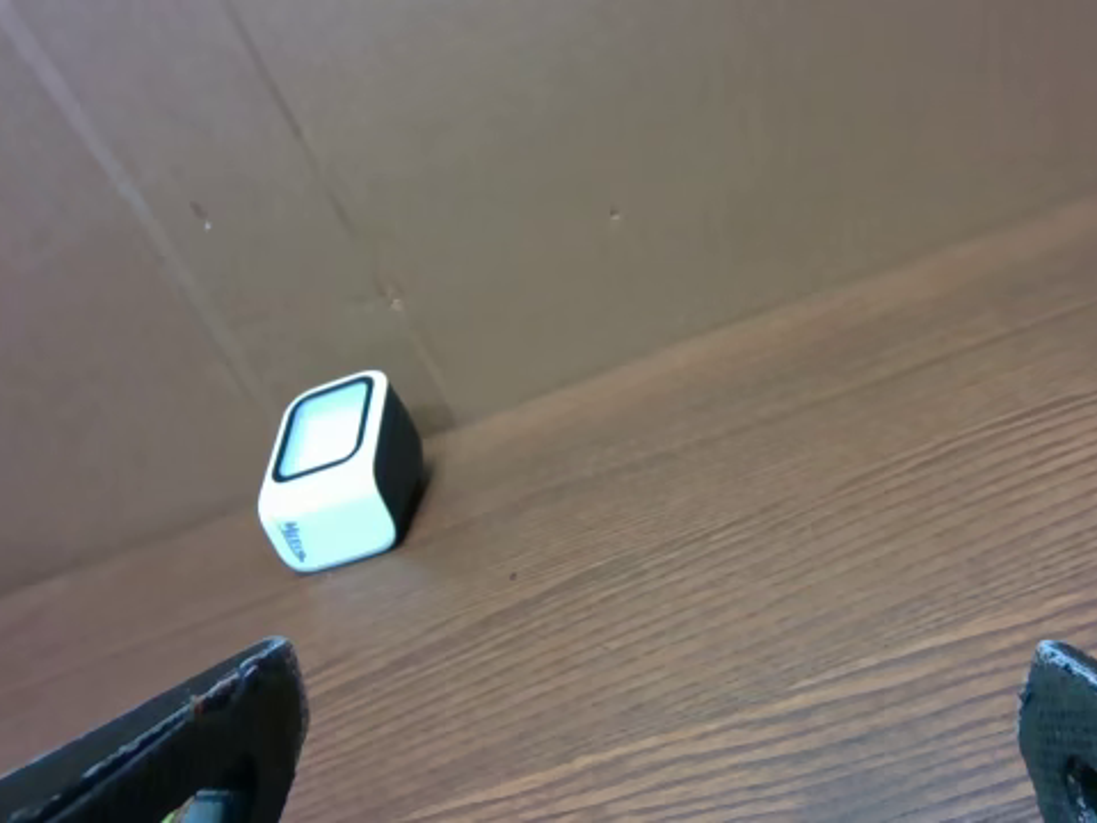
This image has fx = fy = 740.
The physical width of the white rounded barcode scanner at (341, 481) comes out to 11.5cm.
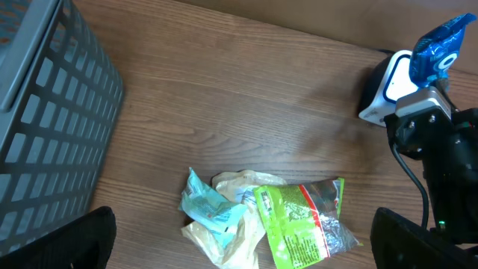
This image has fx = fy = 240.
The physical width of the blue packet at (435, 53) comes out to 4.7cm.
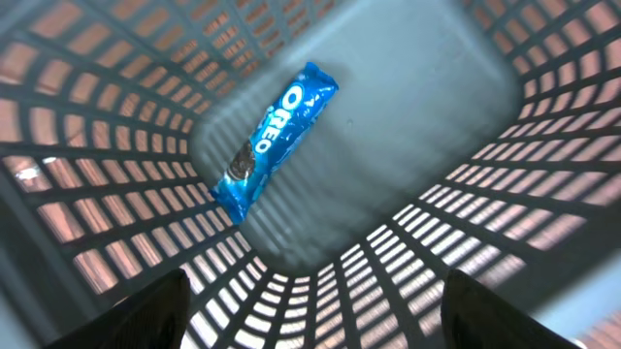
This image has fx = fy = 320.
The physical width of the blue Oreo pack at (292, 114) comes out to 4.6cm.
